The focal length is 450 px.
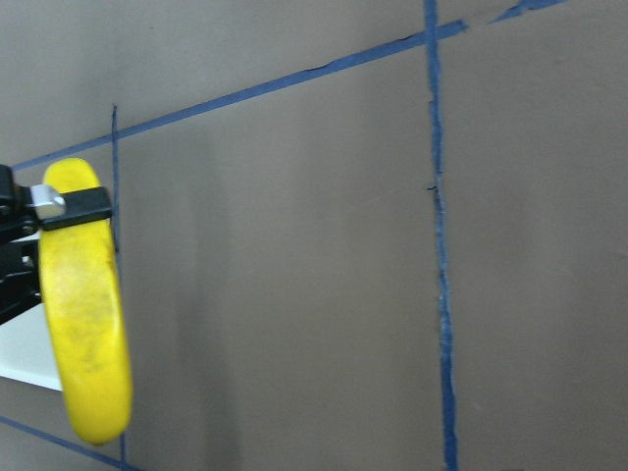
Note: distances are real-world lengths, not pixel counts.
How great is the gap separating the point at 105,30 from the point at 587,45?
536mm

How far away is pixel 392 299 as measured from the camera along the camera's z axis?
13.74 inches

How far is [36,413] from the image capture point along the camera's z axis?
0.660 meters

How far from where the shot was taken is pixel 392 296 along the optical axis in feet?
1.145

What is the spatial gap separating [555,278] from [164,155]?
15.76 inches

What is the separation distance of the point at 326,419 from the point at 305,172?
21.1 centimetres

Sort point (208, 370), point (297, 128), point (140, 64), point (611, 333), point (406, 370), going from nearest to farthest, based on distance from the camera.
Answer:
point (611, 333)
point (406, 370)
point (297, 128)
point (208, 370)
point (140, 64)

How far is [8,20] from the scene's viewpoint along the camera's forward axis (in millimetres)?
723

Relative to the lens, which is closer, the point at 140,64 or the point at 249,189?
the point at 249,189

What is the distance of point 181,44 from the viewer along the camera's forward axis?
486 mm

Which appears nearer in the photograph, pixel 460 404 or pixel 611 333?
pixel 611 333

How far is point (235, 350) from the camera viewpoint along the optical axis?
44.1 cm

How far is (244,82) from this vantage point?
0.435 meters

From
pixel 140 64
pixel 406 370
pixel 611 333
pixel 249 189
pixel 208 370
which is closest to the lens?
pixel 611 333

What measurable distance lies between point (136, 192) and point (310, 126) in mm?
250

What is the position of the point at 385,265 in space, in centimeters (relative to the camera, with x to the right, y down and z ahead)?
(5.4, 2.4, 35.2)

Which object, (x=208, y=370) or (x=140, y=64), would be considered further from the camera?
(x=140, y=64)

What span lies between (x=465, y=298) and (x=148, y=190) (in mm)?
367

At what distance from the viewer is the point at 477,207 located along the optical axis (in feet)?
1.030

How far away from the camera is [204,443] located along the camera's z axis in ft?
1.525

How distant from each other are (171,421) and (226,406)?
0.089 m

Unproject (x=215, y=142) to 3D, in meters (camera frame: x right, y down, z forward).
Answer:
(-0.100, -0.092, 0.456)

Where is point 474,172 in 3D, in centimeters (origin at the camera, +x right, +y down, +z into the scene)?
(11.0, -4.3, 31.5)
